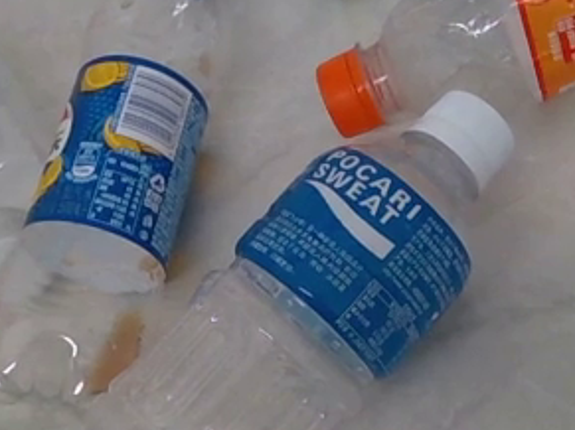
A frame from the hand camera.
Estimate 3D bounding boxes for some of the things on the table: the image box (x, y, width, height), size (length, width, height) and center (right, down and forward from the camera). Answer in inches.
- clear plastic bottle white label: [235, 148, 235, 229], [1.9, 1.8, 2.6], [1.1, 0.8, 9.7] in

